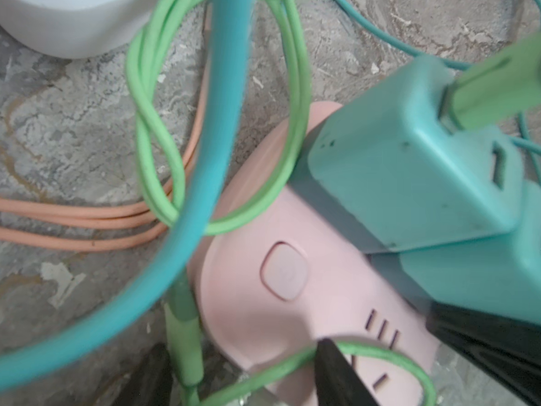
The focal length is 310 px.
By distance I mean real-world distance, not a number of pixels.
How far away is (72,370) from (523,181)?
142 mm

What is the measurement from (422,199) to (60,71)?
0.409 feet

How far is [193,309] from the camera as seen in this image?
94 millimetres

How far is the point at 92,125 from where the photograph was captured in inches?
4.18

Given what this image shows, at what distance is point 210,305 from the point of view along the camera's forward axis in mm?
92

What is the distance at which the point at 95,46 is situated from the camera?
10.0cm

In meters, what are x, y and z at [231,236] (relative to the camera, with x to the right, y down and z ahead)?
(-0.013, 0.010, 0.096)

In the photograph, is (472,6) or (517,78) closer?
(517,78)

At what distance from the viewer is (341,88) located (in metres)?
0.164

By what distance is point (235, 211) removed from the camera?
0.304 ft

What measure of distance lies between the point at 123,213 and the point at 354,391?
86 millimetres

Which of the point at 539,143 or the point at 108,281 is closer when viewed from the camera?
the point at 108,281

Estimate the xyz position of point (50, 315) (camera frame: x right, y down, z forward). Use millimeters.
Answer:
(-72, 34, 96)

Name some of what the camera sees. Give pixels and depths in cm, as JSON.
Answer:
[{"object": "pink socket", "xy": [286, 313], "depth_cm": 10.2}]

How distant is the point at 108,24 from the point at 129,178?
5.0cm

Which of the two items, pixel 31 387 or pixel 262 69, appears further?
pixel 262 69

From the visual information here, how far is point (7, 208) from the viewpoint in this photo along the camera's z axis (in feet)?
0.288

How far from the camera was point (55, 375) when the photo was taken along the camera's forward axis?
95 mm
